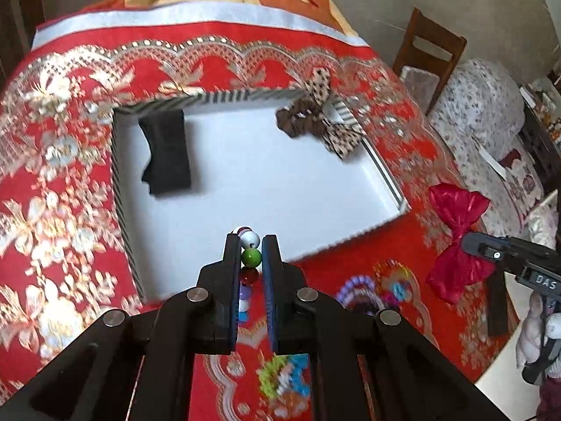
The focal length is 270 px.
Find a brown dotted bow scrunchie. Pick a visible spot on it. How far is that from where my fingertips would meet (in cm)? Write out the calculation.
Where the fingertips would meet: at (248, 250), depth ≈ 13.1 cm
Brown dotted bow scrunchie: at (305, 117), depth ≈ 36.7 cm
Forward = object depth − fingertip depth = 36.7 − 13.1 = 23.6 cm
Right of the fingertips ≈ 7.9 cm
Down from the fingertips ≈ -12.3 cm
Distance = √(forward² + right² + down²) = √(23.6² + 7.9² + (-12.3)²) = 27.8 cm
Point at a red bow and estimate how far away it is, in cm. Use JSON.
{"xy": [455, 269], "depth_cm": 17.0}
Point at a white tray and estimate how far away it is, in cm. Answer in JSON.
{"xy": [266, 180], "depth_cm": 32.1}
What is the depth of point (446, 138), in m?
1.089
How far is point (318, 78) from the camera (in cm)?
35.9
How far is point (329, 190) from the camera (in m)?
0.335
